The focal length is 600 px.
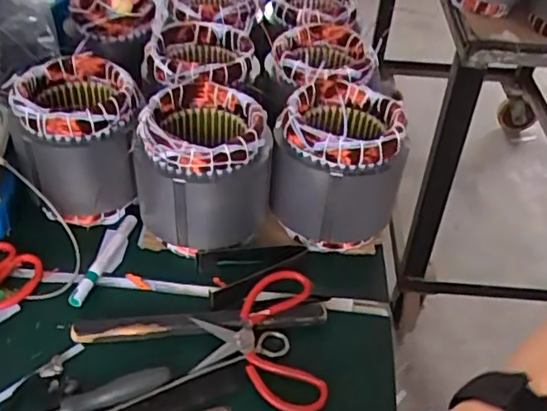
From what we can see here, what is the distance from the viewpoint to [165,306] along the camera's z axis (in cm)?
64.5

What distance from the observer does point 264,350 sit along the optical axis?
615mm

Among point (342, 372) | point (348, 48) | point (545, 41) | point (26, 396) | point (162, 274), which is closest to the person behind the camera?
point (26, 396)

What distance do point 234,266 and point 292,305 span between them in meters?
0.089

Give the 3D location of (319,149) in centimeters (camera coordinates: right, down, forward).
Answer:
(4.9, -6.0, 63.6)

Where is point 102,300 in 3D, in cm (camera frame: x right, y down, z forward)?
(-18.4, 10.2, 63.8)

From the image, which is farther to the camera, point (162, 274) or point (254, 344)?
point (162, 274)

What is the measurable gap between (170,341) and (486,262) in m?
1.476

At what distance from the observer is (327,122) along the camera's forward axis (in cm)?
74.5

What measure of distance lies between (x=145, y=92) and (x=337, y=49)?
0.945 feet

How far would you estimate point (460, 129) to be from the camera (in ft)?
3.953

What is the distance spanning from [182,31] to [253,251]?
33.3 centimetres

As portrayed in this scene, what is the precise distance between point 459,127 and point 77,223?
0.797 meters

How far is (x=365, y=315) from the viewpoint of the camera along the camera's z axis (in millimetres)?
668

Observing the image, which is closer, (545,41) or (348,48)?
(348,48)

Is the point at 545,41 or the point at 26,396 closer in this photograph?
the point at 26,396

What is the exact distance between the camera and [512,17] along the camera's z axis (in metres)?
1.100

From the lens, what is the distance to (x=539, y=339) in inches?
13.84

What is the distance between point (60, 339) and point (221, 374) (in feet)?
0.560

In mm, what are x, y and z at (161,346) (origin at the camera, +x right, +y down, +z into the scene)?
(-114, 143, 604)

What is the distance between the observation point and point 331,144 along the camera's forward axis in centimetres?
62.5

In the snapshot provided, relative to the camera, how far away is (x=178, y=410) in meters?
0.562

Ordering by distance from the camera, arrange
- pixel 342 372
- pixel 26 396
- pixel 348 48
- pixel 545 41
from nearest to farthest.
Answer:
1. pixel 26 396
2. pixel 342 372
3. pixel 348 48
4. pixel 545 41
